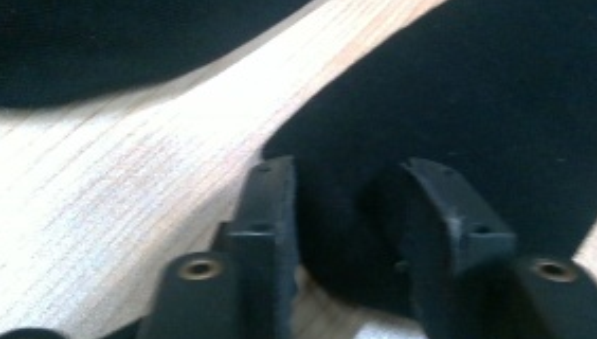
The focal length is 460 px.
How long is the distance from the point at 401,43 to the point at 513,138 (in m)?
0.04

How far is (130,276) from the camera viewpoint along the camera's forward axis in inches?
3.92

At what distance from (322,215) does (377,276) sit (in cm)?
1.7

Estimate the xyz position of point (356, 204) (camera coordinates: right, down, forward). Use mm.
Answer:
(13, 8, 101)

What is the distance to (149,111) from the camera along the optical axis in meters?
0.12

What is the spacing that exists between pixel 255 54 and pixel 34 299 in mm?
81

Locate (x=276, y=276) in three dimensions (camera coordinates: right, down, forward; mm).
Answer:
(-3, 17, 71)

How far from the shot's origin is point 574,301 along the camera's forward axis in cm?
6.0

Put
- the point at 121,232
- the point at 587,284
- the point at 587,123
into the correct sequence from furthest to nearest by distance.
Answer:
the point at 587,123 > the point at 121,232 > the point at 587,284

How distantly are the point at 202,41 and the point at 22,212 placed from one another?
0.203ft

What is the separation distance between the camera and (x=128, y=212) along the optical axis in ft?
0.34

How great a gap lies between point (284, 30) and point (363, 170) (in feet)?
0.18

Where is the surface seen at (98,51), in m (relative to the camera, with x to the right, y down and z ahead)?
(-0.050, -0.030, 0.117)

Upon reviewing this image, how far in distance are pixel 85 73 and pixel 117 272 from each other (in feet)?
0.17

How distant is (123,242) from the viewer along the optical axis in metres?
0.10

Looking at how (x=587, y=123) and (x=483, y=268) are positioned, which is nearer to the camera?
(x=483, y=268)

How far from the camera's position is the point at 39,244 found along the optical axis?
3.87 inches

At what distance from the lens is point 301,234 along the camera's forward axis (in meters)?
0.10

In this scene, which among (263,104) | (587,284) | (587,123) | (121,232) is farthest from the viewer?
(587,123)

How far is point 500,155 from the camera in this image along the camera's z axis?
133 mm

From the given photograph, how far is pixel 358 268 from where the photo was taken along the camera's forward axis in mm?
95

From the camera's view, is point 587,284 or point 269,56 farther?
point 269,56

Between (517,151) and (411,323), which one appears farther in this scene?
(517,151)
